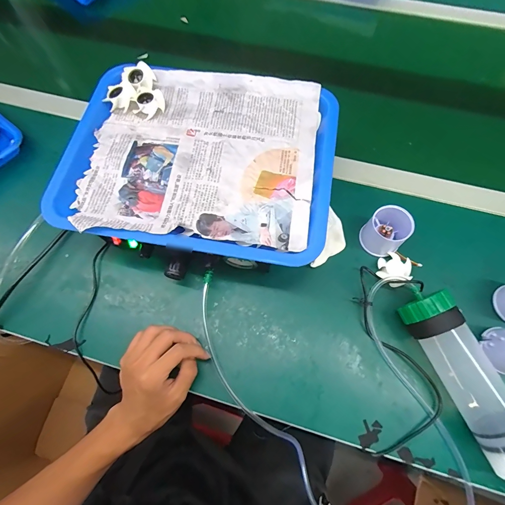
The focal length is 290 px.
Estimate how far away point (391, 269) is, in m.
0.391
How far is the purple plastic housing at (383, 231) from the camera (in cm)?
39.6
